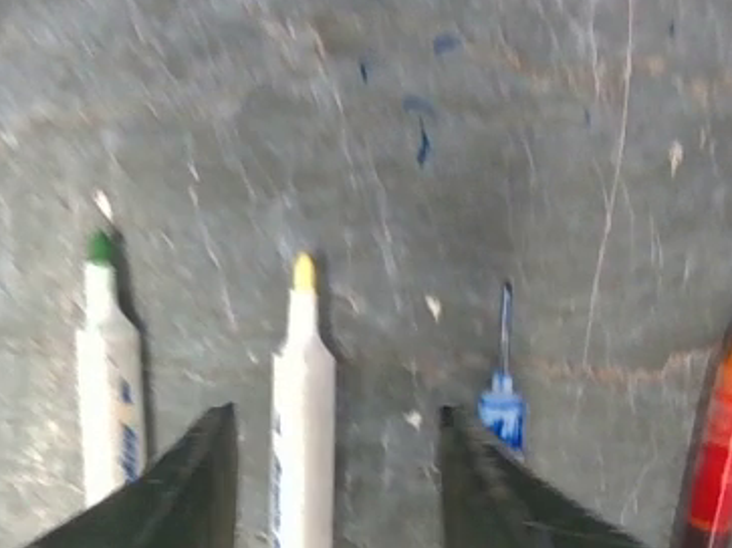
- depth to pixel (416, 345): 7 in
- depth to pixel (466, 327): 7 in
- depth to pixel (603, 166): 7 in
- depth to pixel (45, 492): 7 in
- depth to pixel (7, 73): 7 in
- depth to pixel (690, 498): 7 in
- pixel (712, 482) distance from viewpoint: 7 in
